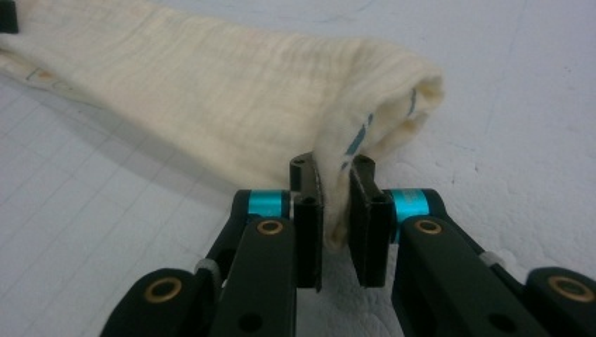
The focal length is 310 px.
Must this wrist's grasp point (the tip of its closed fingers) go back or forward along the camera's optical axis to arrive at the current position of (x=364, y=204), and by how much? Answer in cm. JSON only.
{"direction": "back", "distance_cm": 3.7}

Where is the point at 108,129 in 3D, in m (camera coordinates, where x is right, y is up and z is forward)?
(-0.094, 0.019, 0.151)

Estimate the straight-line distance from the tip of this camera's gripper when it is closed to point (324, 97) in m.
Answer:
0.036

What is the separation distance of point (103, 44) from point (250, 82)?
0.096 m

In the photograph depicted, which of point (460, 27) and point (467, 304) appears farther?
point (460, 27)

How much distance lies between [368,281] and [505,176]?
0.228 feet

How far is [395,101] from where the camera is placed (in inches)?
3.89

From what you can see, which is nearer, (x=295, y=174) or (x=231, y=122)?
(x=295, y=174)

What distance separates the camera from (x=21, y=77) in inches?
7.04

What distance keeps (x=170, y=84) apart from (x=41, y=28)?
113 millimetres

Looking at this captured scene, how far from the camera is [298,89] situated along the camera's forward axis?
12.9 cm

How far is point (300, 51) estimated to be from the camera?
140 millimetres

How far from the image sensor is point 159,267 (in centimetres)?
11.1

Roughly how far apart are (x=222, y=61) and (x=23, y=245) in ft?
0.377

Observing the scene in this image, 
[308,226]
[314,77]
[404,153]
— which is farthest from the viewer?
[314,77]

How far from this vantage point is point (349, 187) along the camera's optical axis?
9.0 centimetres

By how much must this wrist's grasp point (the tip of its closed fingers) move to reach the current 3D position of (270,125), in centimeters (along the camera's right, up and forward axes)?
(-1.9, 2.3, 0.8)

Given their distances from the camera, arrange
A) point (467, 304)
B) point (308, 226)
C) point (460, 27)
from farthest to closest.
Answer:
point (460, 27), point (308, 226), point (467, 304)

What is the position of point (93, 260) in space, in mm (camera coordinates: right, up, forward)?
(-78, -35, 116)

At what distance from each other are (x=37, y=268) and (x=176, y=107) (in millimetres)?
83

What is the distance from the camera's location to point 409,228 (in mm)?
68

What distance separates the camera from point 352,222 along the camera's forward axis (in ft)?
0.286

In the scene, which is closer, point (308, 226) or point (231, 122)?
point (308, 226)

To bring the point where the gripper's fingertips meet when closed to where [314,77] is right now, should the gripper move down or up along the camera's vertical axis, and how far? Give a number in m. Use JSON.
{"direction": "up", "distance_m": 0.045}

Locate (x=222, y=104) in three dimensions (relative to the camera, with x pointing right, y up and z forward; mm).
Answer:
(-32, 27, 132)

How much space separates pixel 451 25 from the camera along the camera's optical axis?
153 millimetres
